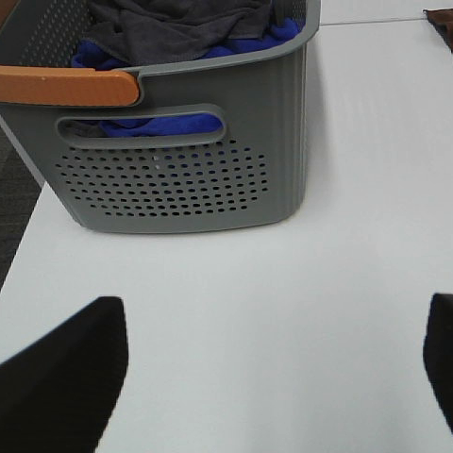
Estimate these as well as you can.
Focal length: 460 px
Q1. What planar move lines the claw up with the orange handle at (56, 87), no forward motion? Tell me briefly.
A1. Approximately 13.9 cm left and 3.7 cm up.

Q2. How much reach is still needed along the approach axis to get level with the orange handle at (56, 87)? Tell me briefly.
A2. Looks like 21.1 cm.

